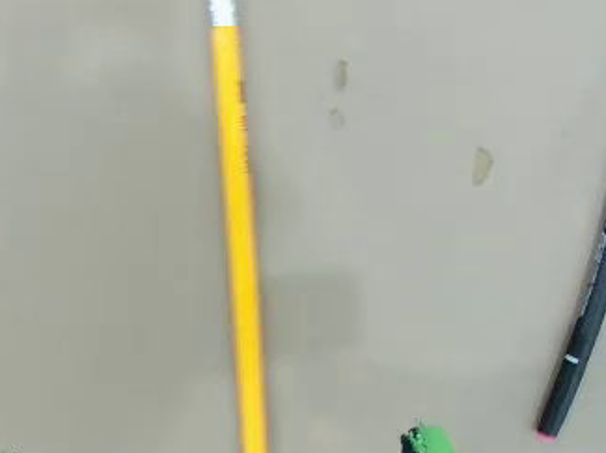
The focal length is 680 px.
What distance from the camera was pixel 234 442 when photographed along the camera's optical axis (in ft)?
0.763

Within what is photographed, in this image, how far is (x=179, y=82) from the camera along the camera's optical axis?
210mm

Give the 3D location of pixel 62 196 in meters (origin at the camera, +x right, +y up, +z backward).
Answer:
(-0.077, 0.010, -0.208)

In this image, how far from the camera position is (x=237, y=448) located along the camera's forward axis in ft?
0.765

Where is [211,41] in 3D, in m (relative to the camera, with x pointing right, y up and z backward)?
(-0.028, 0.059, -0.210)

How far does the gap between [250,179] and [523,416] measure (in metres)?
0.142

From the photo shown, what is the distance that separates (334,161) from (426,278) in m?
0.053

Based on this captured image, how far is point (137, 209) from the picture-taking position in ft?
0.701

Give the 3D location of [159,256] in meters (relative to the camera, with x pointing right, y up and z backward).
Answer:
(-0.047, -0.010, -0.217)

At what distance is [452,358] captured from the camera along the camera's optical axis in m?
0.243

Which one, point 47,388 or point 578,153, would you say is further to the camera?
point 578,153

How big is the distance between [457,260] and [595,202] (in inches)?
2.44

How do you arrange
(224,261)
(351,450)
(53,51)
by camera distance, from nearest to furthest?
(53,51) → (224,261) → (351,450)

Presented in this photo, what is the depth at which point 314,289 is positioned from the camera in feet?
0.751

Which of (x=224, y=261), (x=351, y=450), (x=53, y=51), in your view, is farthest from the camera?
(x=351, y=450)

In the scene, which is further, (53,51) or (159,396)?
(159,396)

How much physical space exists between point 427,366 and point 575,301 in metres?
0.065

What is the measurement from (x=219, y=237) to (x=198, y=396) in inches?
2.22

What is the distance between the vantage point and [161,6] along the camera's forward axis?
0.205 meters

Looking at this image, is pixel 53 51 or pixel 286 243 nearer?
pixel 53 51

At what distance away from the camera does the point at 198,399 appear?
0.228m

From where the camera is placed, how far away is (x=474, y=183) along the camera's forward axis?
0.234 m
